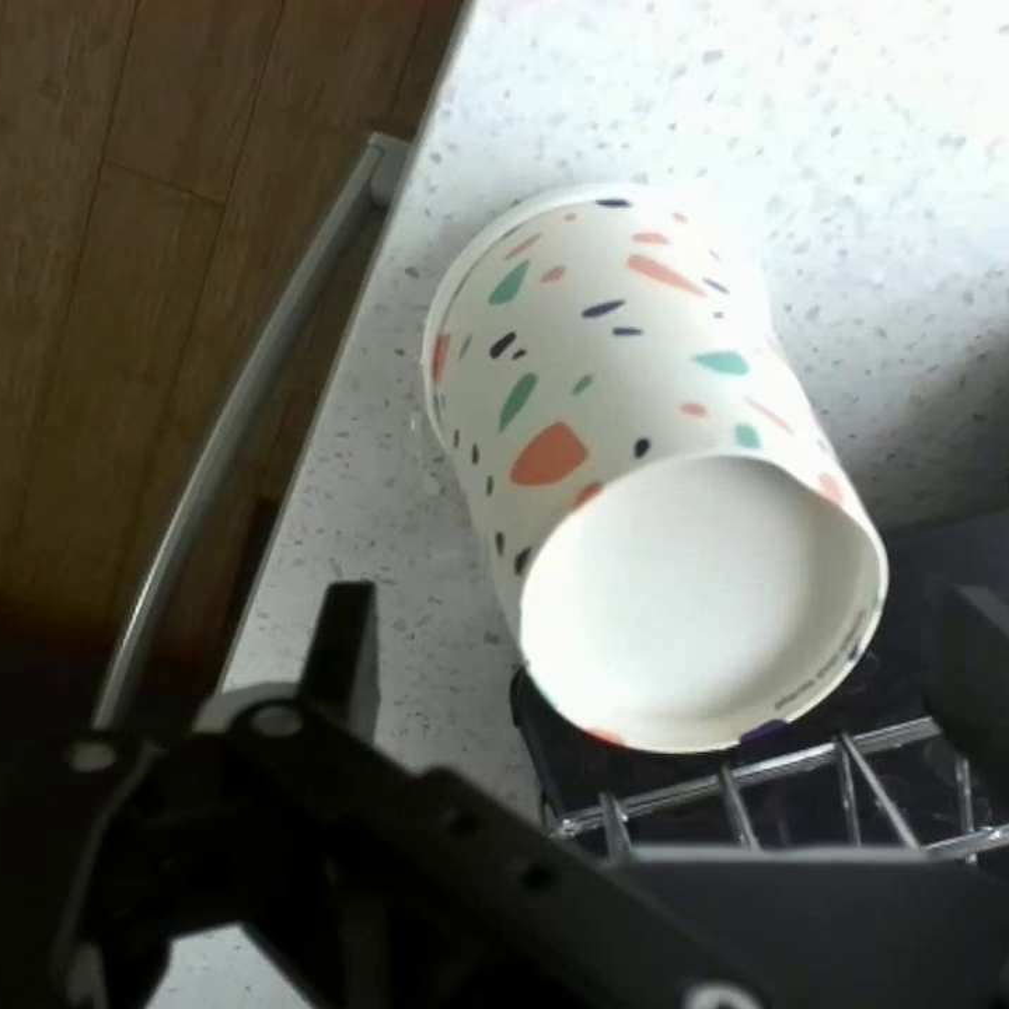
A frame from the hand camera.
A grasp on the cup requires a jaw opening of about 0.06 metres.
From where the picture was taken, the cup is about 0.17 metres away.
